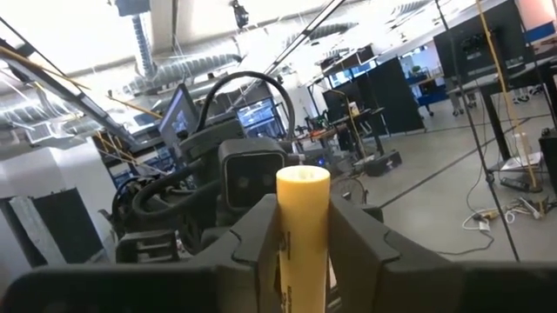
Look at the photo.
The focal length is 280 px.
Expressed in the hand's own frame, the displacement to the yellow marker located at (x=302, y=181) is 0.2 cm left, 1.7 cm up and 1.3 cm back.
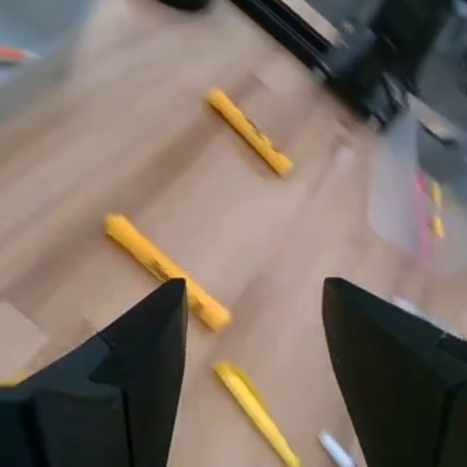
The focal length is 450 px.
Expressed in the hand's own frame, the displacement to the yellow marker located at (x=216, y=315) is 1.2 cm left, 12.7 cm down and 20.0 cm forward.
